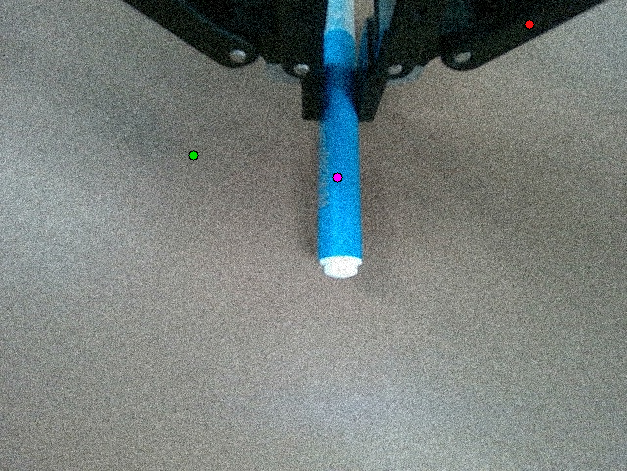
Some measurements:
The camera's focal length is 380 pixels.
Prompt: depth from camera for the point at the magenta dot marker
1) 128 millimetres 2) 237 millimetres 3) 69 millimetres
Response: 1

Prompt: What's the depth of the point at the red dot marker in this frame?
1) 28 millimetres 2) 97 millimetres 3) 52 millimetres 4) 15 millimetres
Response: 2

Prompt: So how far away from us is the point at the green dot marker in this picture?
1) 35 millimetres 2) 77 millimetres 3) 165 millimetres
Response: 3

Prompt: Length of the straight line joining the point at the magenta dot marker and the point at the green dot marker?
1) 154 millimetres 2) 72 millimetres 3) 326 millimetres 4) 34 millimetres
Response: 2

